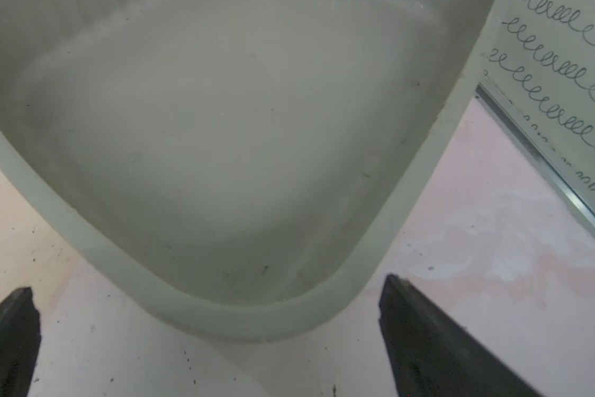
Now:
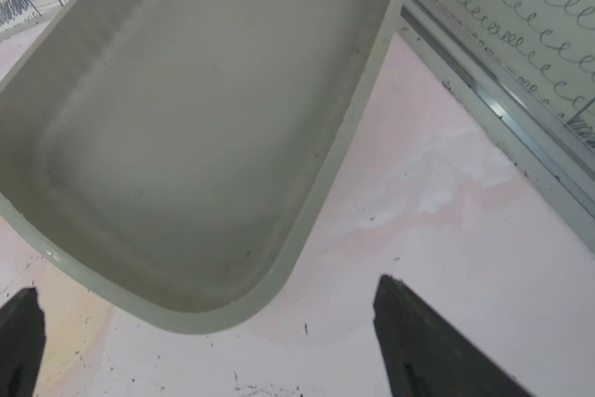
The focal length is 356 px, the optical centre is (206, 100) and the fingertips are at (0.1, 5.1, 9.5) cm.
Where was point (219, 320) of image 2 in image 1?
[238, 324]
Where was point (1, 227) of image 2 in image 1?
out of view
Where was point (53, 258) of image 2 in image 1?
[25, 190]
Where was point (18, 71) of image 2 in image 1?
out of view
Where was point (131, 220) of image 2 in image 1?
[117, 187]
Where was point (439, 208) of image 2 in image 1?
[515, 277]
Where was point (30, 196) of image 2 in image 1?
[2, 119]
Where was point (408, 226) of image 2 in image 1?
[478, 289]
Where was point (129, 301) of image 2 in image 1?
[116, 259]
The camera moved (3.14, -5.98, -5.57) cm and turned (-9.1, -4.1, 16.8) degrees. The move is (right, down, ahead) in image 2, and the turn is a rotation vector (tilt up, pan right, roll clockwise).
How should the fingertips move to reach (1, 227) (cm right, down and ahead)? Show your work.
Match in image 1: out of view, so can't triangulate
Depth by eye ≈ 29.1 cm
Right of the camera ≈ -16.8 cm
Down from the camera ≈ 9.7 cm
From the fingertips = (right, down, depth) - fingertips = (-16.8, 9.7, 29.1) - (0.1, 5.1, 9.5) = (-16.9, 4.6, 19.6) cm
Would the fingertips close on that exact spot? no
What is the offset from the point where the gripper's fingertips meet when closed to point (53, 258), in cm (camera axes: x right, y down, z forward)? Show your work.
Match in image 1: (25, 190)
Lens distortion: small
Without the rotation = (25, 190) rotated by (9.1, 4.1, -16.8) degrees = (85, 172)
Shift in y = 172 - 258 = -86 px
Pixels from centre = 172 - 100 = 72 px
Depth = (focal length × move down - pixels from centre × move ahead) / shift = (356 × (-5.98) - 72 × (-5.57)) / (-86) = (-2128.88 - (-401.04)) / (-86) = -1727.84 / (-86) = 20.1 cm
Right of the camera ≈ -8.7 cm
Down from the camera ≈ 8.3 cm
From the fingertips = (right, down, depth) - fingertips = (-8.7, 8.3, 20.1) - (0.1, 5.1, 9.5) = (-8.8, 3.2, 10.6) cm
Would the fingertips close on that exact spot? no
